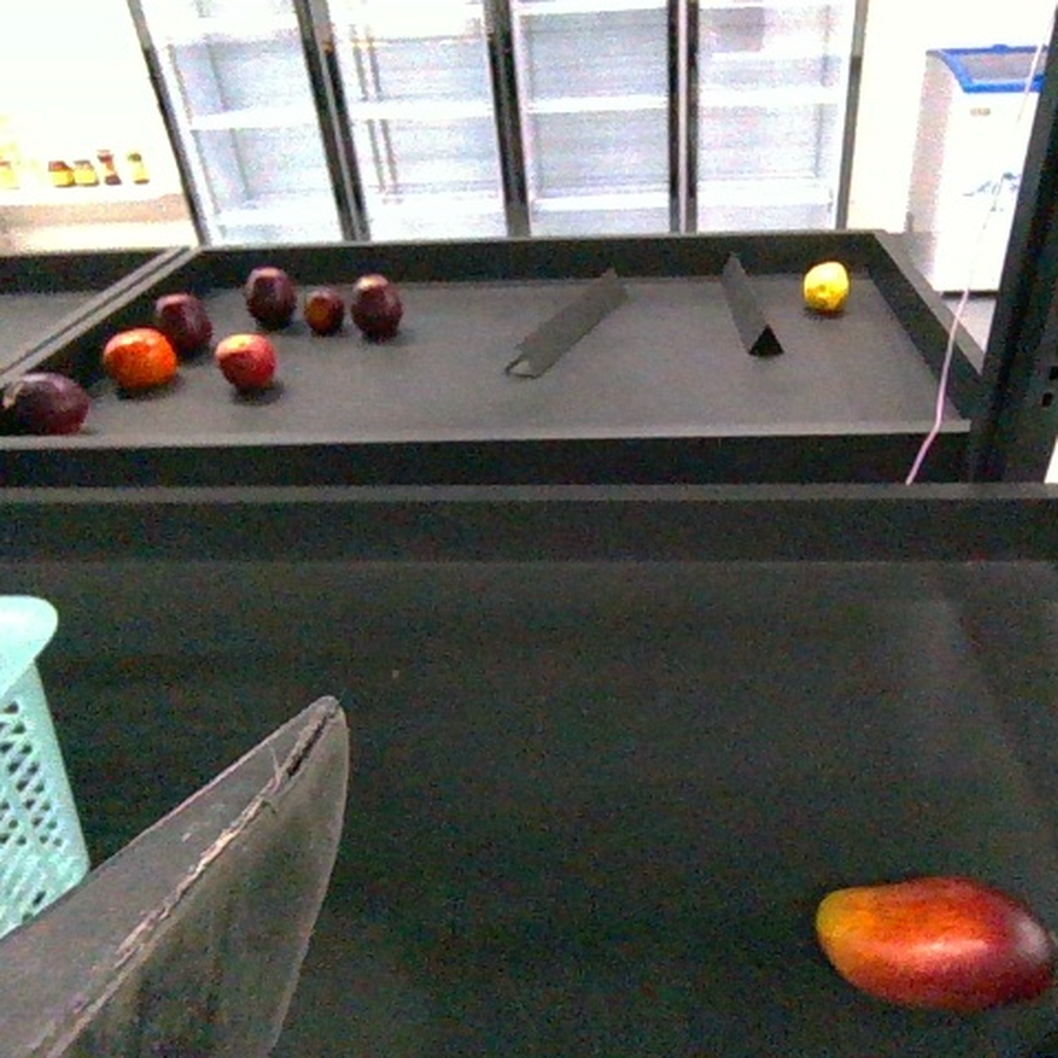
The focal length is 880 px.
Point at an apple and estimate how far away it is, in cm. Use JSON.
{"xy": [245, 358], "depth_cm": 115.9}
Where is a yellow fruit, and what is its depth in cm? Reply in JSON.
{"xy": [827, 285], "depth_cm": 137.0}
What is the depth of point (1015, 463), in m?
0.824
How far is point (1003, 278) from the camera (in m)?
0.770
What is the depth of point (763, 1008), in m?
0.470
